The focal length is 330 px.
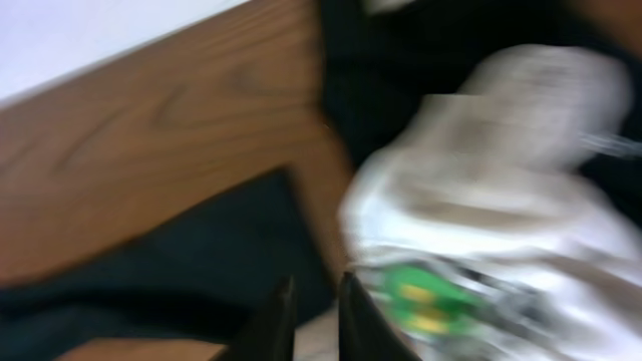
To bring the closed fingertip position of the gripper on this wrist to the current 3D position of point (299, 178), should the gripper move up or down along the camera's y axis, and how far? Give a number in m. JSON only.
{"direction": "up", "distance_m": 0.035}

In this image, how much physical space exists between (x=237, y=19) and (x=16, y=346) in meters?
0.411

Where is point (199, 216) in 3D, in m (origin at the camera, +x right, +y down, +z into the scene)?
(-0.111, 0.035, 0.304)

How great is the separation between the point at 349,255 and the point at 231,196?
0.393ft

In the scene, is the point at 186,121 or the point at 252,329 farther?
the point at 186,121

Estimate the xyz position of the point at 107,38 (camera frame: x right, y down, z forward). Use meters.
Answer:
(-0.221, -0.148, 0.338)

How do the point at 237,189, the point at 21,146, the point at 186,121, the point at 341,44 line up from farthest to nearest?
the point at 21,146
the point at 186,121
the point at 237,189
the point at 341,44

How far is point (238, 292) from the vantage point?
0.924ft

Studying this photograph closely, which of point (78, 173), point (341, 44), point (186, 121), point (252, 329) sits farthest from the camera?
point (78, 173)

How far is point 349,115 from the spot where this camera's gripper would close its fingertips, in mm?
192

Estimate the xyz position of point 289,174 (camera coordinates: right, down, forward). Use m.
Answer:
(-0.025, -0.004, 0.285)

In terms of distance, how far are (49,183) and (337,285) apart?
0.343m

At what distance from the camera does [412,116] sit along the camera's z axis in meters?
0.237

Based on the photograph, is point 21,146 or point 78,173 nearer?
point 78,173

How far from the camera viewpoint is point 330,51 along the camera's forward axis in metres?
0.282

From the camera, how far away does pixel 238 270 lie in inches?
11.21

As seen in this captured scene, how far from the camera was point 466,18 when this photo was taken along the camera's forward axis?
0.245 metres

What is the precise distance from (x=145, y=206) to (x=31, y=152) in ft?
0.599

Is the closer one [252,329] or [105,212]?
[252,329]

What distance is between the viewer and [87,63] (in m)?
0.369

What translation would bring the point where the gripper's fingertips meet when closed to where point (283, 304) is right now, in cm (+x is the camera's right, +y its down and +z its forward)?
(-0.7, -0.7, -2.3)

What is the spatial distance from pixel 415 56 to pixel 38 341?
45.6 centimetres

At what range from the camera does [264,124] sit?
299 mm

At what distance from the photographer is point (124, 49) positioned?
0.358 metres

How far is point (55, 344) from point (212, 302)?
18.7cm

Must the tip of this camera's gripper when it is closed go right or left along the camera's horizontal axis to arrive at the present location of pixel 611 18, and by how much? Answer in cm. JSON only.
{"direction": "right", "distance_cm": 20.6}

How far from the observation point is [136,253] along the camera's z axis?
317mm
